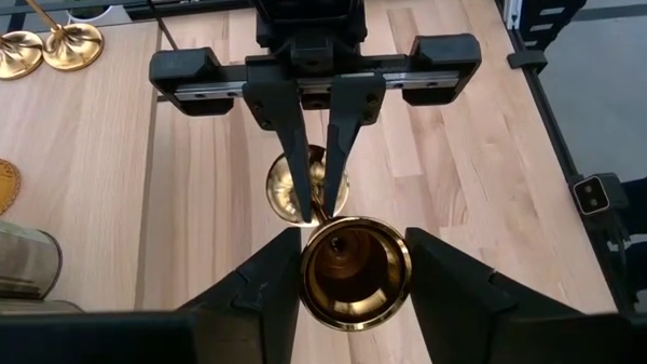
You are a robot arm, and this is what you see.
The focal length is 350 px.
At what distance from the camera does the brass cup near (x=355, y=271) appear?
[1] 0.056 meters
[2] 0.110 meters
[2]
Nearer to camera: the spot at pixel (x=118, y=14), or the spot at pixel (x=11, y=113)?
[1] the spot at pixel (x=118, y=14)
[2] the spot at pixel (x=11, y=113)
[2]
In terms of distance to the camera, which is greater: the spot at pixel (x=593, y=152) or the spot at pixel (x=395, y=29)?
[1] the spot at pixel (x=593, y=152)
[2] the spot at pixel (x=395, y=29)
[1]
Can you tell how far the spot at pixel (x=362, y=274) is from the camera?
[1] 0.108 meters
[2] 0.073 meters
[1]
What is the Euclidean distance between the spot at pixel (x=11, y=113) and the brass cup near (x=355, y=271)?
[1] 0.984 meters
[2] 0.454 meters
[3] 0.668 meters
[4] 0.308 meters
[2]
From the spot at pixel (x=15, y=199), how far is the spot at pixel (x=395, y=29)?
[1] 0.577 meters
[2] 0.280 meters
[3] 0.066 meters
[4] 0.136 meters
[1]
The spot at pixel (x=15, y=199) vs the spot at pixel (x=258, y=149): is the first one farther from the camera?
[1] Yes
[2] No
[2]
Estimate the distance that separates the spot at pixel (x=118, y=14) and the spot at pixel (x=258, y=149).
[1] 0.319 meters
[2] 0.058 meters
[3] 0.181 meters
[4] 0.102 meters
[1]
